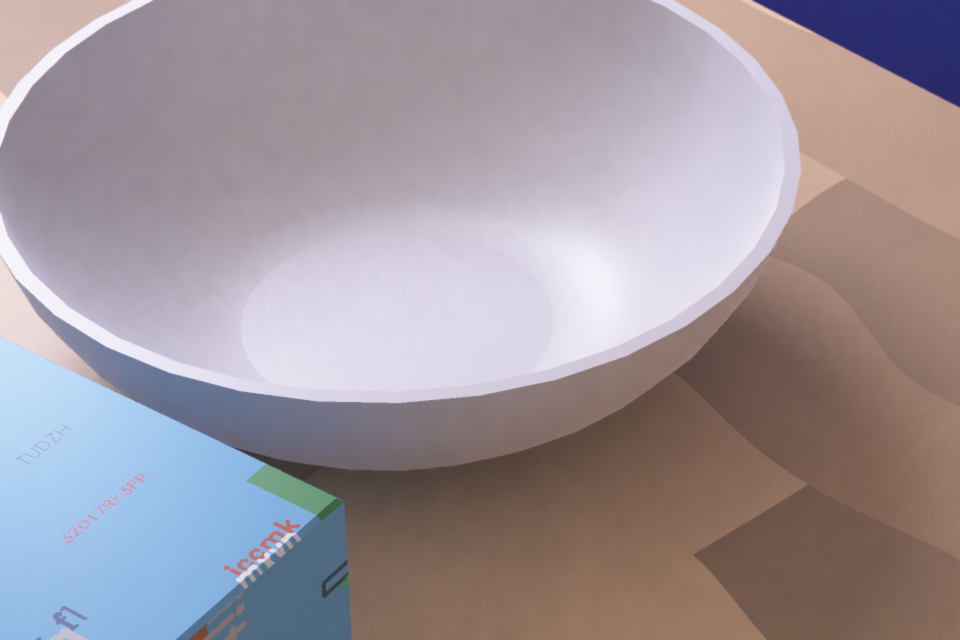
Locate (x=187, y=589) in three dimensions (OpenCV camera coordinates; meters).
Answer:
(-0.040, 0.036, 0.356)

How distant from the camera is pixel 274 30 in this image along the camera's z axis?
550 millimetres

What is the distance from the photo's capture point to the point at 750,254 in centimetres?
46.3

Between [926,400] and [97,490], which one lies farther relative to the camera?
[926,400]

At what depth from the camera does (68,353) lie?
0.516 meters

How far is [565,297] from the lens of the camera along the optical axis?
522 mm

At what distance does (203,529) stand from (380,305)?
0.159m

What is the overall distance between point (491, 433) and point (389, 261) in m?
0.095

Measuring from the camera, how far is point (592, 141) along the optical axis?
54.2 centimetres

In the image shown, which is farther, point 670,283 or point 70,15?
point 70,15

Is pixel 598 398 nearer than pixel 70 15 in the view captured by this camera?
Yes

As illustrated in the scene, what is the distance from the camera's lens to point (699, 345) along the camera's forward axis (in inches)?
18.25

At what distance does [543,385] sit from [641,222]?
3.88 inches

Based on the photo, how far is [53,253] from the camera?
49.8 centimetres

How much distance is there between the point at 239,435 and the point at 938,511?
0.128 m

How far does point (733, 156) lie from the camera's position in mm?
513

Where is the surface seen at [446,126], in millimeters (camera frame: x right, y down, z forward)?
(-7, -41, 553)
